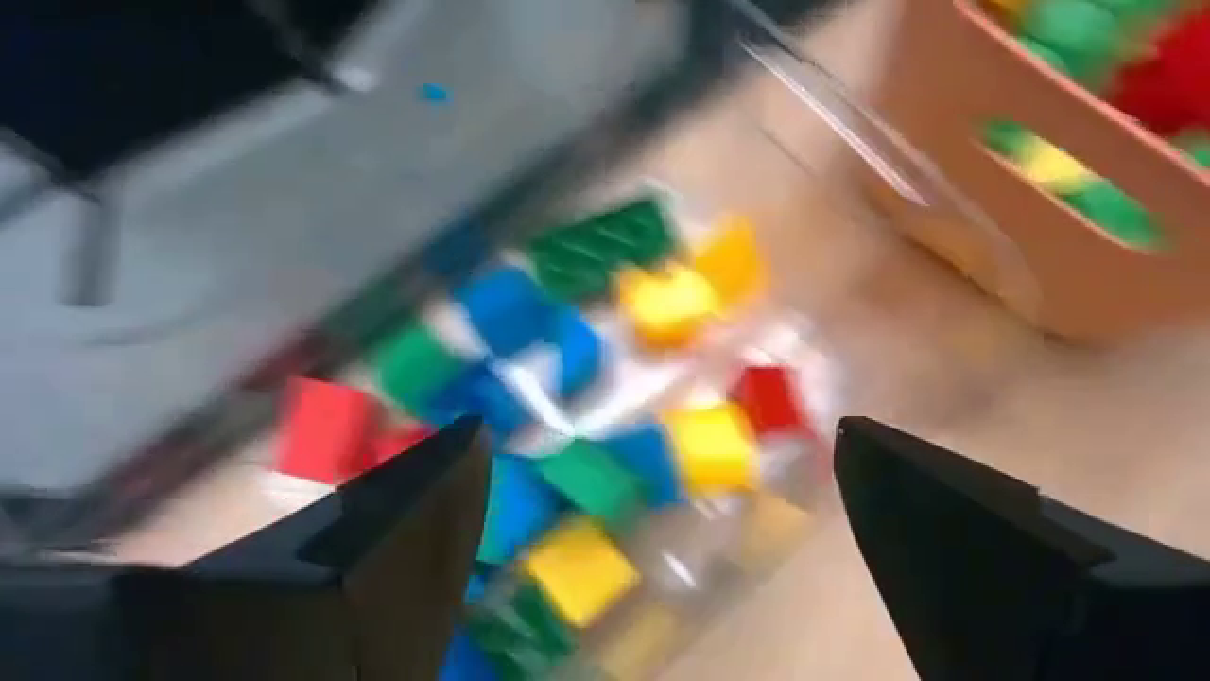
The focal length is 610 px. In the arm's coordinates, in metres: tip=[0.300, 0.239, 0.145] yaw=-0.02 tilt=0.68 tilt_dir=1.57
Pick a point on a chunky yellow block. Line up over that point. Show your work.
Chunky yellow block: at (711, 437)
Where the gripper would land: (645, 508)
Error right in the picture: about 0.025 m
Error up in the picture: about 0.026 m
Picture right, in the arm's axes = (cos(yaw), sin(yaw)) = (cos(-0.02), sin(-0.02)) = (1.000, -0.020)
Picture up, in the arm's axes = (-sin(yaw), cos(yaw)) = (0.020, 1.000)
Move = error right * picture right + error up * picture up = 0.025 * (1.000, -0.020) + 0.026 * (0.020, 1.000) = (0.026, 0.025) m
Goal = tip + move = (0.300, 0.239) + (0.026, 0.025) = (0.326, 0.264) m
Length of the move = sqrt(0.026^2 + 0.025^2) = 0.036 m
Lined up to begin with (within 0.02 m)? 0.036 >= 0.02, so no
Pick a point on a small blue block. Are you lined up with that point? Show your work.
Small blue block: at (636, 445)
Where the gripper would land: (645, 508)
Error right in the picture: about -0.003 m
Error up in the picture: about 0.022 m
Picture right, in the arm's axes = (cos(yaw), sin(yaw)) = (cos(-0.02), sin(-0.02)) = (1.000, -0.020)
Picture up, in the arm's axes = (-sin(yaw), cos(yaw)) = (0.020, 1.000)
Move = error right * picture right + error up * picture up = -0.003 * (1.000, -0.020) + 0.022 * (0.020, 1.000) = (-0.003, 0.022) m
Goal = tip + move = (0.300, 0.239) + (-0.003, 0.022) = (0.297, 0.261) m
Length of the move = sqrt((-0.003)^2 + 0.022^2) = 0.022 m
Lined up (within 0.02 m)? 0.022 >= 0.02, so no
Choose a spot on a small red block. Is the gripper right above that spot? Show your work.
Small red block: at (329, 424)
Where the gripper would land: (645, 508)
Error right in the picture: about -0.120 m
Error up in the picture: about 0.032 m
Picture right, in the arm's axes = (cos(yaw), sin(yaw)) = (cos(-0.02), sin(-0.02)) = (1.000, -0.020)
Picture up, in the arm's axes = (-sin(yaw), cos(yaw)) = (0.020, 1.000)
Move = error right * picture right + error up * picture up = -0.120 * (1.000, -0.020) + 0.032 * (0.020, 1.000) = (-0.119, 0.034) m
Goal = tip + move = (0.300, 0.239) + (-0.119, 0.034) = (0.181, 0.273) m
Length of the move = sqrt((-0.119)^2 + 0.034^2) = 0.124 m
Lined up (within 0.02 m)? 0.124 >= 0.02, so no
